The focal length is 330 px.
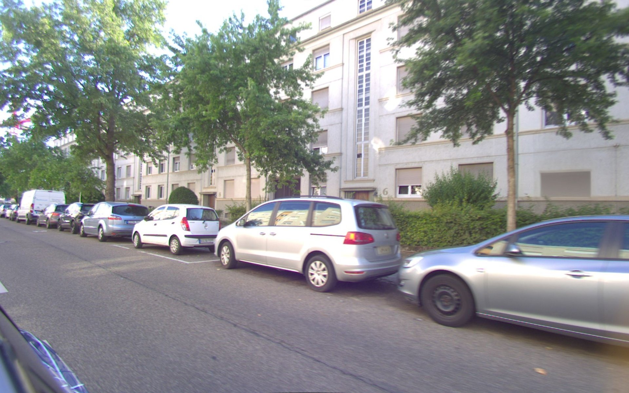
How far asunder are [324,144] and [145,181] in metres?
29.5

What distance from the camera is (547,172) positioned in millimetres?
14623

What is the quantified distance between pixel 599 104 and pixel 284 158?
11.2m

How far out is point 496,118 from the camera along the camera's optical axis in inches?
377

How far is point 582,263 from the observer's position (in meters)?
3.32

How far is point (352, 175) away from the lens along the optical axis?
21.6 meters

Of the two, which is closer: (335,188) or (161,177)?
(335,188)

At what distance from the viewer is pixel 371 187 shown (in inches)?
804

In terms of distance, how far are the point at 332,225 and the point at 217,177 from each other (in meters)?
27.3

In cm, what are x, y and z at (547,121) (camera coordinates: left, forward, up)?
(-1081, 1483, 326)

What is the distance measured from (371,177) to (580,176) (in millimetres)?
10114

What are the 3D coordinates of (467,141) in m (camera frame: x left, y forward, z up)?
(-8.06, 16.64, 2.67)

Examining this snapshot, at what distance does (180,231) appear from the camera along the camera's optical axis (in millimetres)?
9662

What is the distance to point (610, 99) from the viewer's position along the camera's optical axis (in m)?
8.13

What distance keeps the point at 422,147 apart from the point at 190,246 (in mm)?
13615

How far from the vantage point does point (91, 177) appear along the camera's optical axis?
33.2 metres

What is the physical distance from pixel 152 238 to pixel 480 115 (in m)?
10.9

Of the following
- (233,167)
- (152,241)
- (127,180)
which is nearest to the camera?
(152,241)

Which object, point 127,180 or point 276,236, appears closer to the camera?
point 276,236

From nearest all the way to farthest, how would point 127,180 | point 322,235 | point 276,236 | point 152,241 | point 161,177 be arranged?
point 322,235
point 276,236
point 152,241
point 161,177
point 127,180

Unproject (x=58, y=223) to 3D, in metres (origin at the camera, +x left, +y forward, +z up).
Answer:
(14.26, 18.52, -1.52)

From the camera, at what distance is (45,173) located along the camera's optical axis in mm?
40299

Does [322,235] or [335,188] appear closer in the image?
[322,235]
